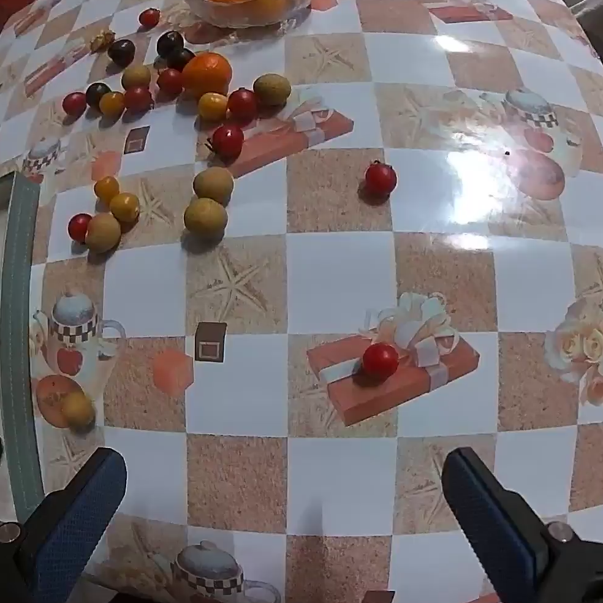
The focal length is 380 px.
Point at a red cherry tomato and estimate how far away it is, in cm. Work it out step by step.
Location: (378, 361)
Opposite edges: (361, 361), (398, 361)
Size in the image = 398 - 361 = 37 px
Actual size ≈ 2.1 cm
Distance = focal length · actual size / size in the image = 380 · 2.1 / 37 = 21.6 cm
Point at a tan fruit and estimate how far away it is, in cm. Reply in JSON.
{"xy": [215, 184], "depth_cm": 22.1}
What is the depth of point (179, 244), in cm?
24.2
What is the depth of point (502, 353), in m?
0.21
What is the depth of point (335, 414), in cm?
22.3
